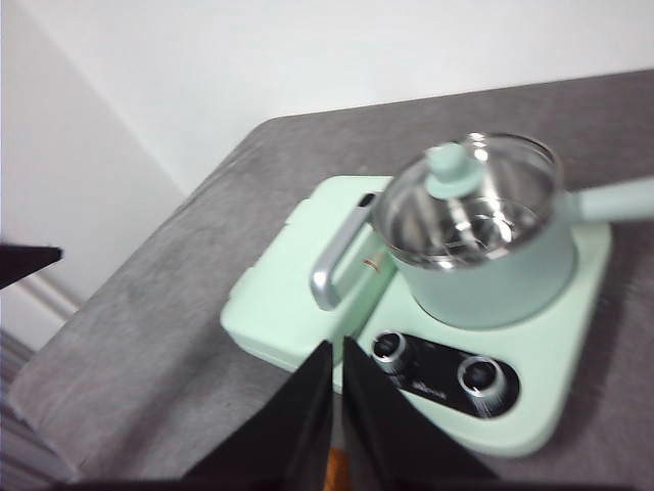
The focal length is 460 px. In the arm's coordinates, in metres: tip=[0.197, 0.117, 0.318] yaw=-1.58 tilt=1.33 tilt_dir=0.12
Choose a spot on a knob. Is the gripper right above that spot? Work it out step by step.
Knob: pixel (480, 375)
Going straight down, the gripper lands: below the picture
Offset right in the picture ≈ 0.011 m
Offset up in the picture ≈ 0.139 m
Picture right, in the arm's axes = (cos(yaw), sin(yaw)) = (cos(-1.58), sin(-1.58)) = (-0.009, -1.000)
Picture up, in the arm's axes = (-sin(yaw), cos(yaw)) = (1.000, -0.009)
Move = offset right · picture right + offset up · picture up = 0.011 · (-0.009, -1.000) + 0.139 · (1.000, -0.009) = (0.139, -0.012) m
Goal = tip + move = (0.197, 0.117) + (0.139, -0.012) = (0.336, 0.105) m
Distance to move = √(0.139² + (-0.012)²) = 0.140 m
Lined up (within 0.02 m)? 0.140 ≥ 0.02, so no
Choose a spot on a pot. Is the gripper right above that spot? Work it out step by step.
Pot: pixel (475, 217)
Going straight down, the gripper lands: below the picture
Offset right in the picture ≈ 0.052 m
Offset up in the picture ≈ 0.282 m
Picture right, in the arm's axes = (cos(yaw), sin(yaw)) = (cos(-1.58), sin(-1.58)) = (-0.009, -1.000)
Picture up, in the arm's axes = (-sin(yaw), cos(yaw)) = (1.000, -0.009)
Move = offset right · picture right + offset up · picture up = 0.052 · (-0.009, -1.000) + 0.282 · (1.000, -0.009) = (0.282, -0.055) m
Goal = tip + move = (0.197, 0.117) + (0.282, -0.055) = (0.479, 0.062) m
Distance to move = √(0.282² + (-0.055)²) = 0.287 m
Lined up (within 0.02 m)? 0.287 ≥ 0.02, so no
